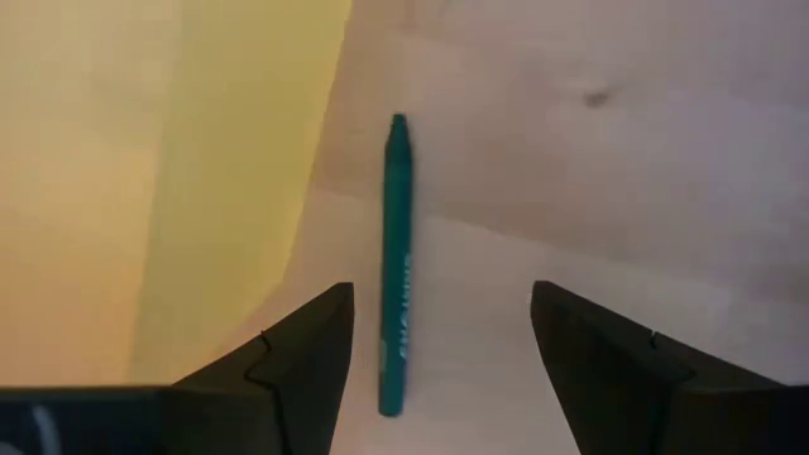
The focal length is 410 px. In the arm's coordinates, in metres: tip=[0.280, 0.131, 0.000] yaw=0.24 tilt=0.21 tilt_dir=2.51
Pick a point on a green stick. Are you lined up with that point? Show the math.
Green stick: at (395, 264)
Going straight down, the gripper lands at: (447, 290)
Gap right in the picture ≈ -0.015 m
Gap up in the picture ≈ 0.007 m
Picture right, in the arm's axes = (cos(yaw), sin(yaw)) = (cos(0.24), sin(0.24)) = (0.971, 0.238)
Picture up, in the arm's axes = (-sin(yaw), cos(yaw)) = (-0.238, 0.971)
Move = gap right × picture right + gap up × picture up = -0.015 × (0.971, 0.238) + 0.007 × (-0.238, 0.971) = (-0.016, 0.003) m
New position = tip + move = (0.280, 0.131) + (-0.016, 0.003) = (0.264, 0.134) m
Length of the move = √((-0.016)² + 0.003²) = 0.016 m
Lined up (within 0.02 m)? 0.016 < 0.02, so yes
